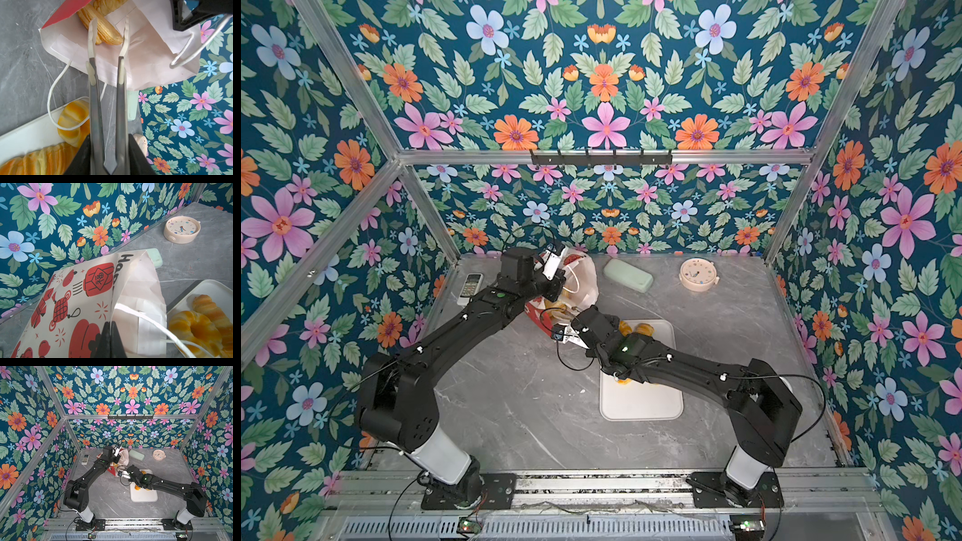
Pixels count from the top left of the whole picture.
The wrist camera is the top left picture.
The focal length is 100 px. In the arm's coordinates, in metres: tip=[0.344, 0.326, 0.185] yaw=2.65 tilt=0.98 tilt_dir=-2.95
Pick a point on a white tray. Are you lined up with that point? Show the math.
White tray: at (11, 142)
Going straight down, the gripper lands at: (43, 113)
Error right in the image ≈ -0.044 m
Error up in the image ≈ -0.036 m
Image right, in the arm's axes = (cos(yaw), sin(yaw)) = (cos(2.65), sin(2.65)) = (-0.882, 0.472)
Image up, in the arm's axes = (-sin(yaw), cos(yaw)) = (-0.472, -0.882)
Move = error right * image right + error up * image up = -0.044 * (-0.882, 0.472) + (-0.036) * (-0.472, -0.882) = (0.056, 0.011) m
Goal = tip + move = (0.344, 0.326) + (0.056, 0.011) = (0.400, 0.337) m
Distance to move = sqrt(0.056^2 + 0.011^2) = 0.057 m
Lined up (within 0.02 m)? 0.057 >= 0.02, so no
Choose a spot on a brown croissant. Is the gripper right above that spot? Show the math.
Brown croissant: at (104, 30)
Going straight down, the gripper lands at: (43, 113)
Error right in the image ≈ 0.075 m
Error up in the image ≈ 0.158 m
Image right, in the arm's axes = (cos(yaw), sin(yaw)) = (cos(2.65), sin(2.65)) = (-0.882, 0.472)
Image up, in the arm's axes = (-sin(yaw), cos(yaw)) = (-0.472, -0.882)
Move = error right * image right + error up * image up = 0.075 * (-0.882, 0.472) + 0.158 * (-0.472, -0.882) = (-0.141, -0.104) m
Goal = tip + move = (0.344, 0.326) + (-0.141, -0.104) = (0.203, 0.222) m
Distance to move = sqrt((-0.141)^2 + (-0.104)^2) = 0.175 m
Lined up (within 0.02 m)? 0.175 >= 0.02, so no
